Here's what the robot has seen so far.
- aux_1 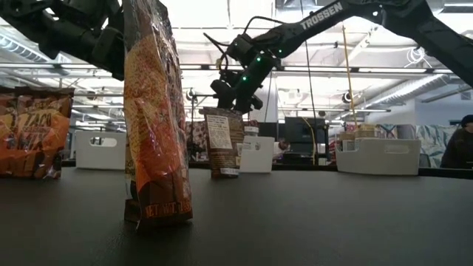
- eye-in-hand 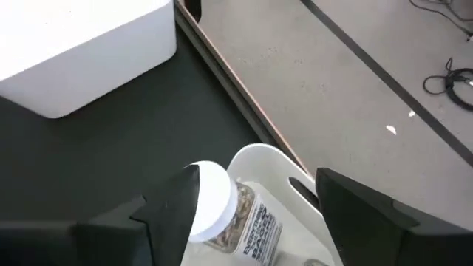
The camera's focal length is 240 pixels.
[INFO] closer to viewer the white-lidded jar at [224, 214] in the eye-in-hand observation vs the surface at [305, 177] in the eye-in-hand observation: the white-lidded jar at [224, 214] in the eye-in-hand observation
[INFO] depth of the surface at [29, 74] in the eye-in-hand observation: 21 cm
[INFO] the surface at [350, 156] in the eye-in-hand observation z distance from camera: 117 cm
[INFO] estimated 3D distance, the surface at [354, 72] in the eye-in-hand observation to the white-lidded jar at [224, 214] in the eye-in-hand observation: 150 cm
